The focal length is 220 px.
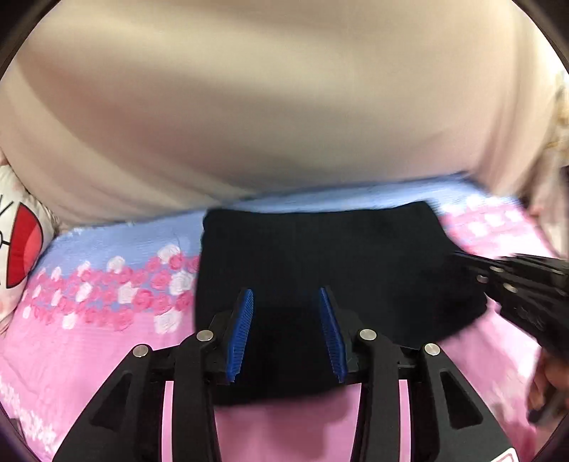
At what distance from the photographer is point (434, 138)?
0.809 ft

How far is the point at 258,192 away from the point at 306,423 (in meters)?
0.303

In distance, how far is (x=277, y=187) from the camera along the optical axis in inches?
12.76

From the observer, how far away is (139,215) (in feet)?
1.064

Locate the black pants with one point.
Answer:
[320,269]

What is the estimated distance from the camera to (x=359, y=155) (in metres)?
0.270

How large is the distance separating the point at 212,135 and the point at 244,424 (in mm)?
280

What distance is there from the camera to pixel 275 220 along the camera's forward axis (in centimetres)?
22.9

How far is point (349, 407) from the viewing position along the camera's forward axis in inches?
5.29

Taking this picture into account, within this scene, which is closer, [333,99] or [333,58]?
[333,58]

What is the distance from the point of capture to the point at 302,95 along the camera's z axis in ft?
0.599

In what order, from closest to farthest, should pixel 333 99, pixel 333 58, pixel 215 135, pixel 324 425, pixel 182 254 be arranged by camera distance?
pixel 324 425 → pixel 333 58 → pixel 333 99 → pixel 215 135 → pixel 182 254

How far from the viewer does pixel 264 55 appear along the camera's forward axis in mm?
145

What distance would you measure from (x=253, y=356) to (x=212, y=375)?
10.9 cm

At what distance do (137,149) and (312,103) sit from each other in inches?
8.52

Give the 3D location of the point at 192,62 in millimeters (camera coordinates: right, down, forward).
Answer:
(-84, -158, 137)

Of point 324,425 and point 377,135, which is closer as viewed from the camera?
point 324,425

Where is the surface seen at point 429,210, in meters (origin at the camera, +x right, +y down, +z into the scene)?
(0.179, -0.035, 0.231)
